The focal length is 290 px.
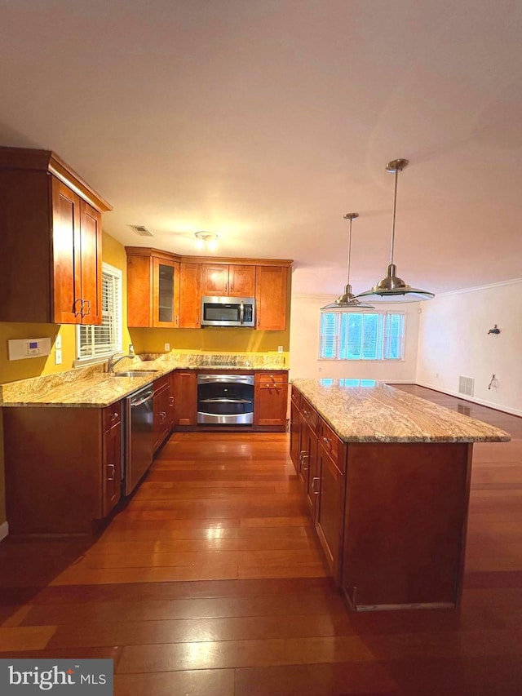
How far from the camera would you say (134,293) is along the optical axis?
3.92 metres

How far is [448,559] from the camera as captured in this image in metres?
1.50

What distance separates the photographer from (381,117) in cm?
139

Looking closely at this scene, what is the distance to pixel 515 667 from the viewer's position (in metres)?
1.26

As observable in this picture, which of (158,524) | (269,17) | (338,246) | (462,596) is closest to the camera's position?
(269,17)

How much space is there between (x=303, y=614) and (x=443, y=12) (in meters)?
2.52

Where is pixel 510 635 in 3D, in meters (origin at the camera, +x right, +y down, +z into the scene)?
(1.21, 1.39, 1.40)

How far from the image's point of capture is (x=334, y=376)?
8.41 meters

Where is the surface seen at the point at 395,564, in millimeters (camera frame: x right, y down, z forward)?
(697, 1122, 1497)

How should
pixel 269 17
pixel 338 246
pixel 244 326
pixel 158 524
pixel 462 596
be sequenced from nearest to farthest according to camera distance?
pixel 269 17
pixel 462 596
pixel 158 524
pixel 338 246
pixel 244 326

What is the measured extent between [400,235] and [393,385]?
19.8 feet

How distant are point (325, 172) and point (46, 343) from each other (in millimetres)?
2445

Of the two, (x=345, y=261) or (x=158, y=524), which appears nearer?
(x=158, y=524)

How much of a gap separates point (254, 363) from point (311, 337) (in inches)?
161

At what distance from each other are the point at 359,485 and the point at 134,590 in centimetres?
135

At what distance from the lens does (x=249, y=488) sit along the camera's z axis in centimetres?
262

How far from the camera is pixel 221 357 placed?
452 centimetres

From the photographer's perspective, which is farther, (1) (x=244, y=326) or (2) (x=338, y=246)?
(1) (x=244, y=326)

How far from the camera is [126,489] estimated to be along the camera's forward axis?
2.31m

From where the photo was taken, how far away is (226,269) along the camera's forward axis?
421cm

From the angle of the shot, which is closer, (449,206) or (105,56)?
(105,56)

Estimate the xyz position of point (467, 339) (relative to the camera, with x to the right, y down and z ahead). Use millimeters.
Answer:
(4607, -200, 6426)

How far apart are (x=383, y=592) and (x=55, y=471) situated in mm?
2143
